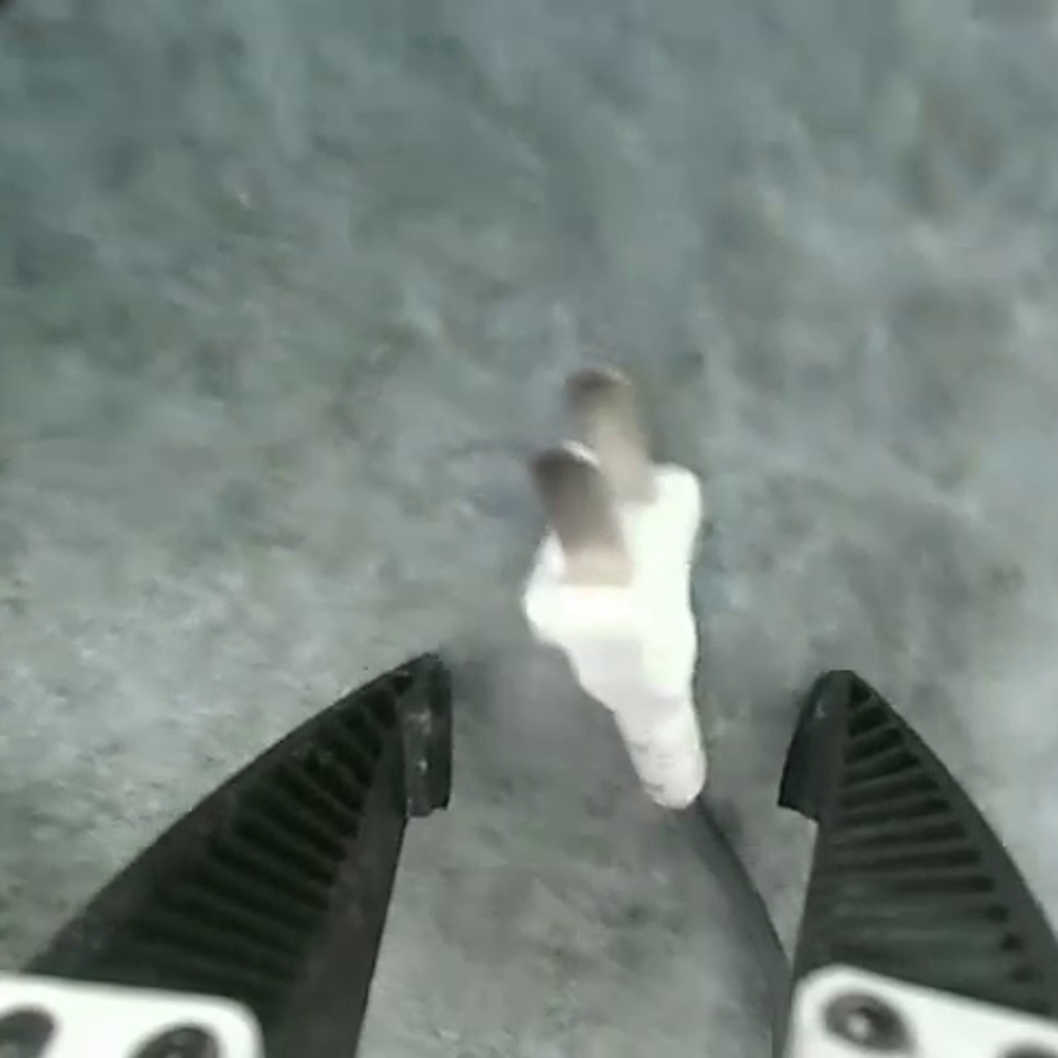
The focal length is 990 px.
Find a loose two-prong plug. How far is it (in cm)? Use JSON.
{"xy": [613, 587], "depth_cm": 10.1}
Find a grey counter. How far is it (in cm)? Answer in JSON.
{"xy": [137, 333], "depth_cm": 10.2}
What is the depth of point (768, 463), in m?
0.110
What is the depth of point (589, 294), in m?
0.102
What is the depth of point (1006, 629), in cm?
11.9
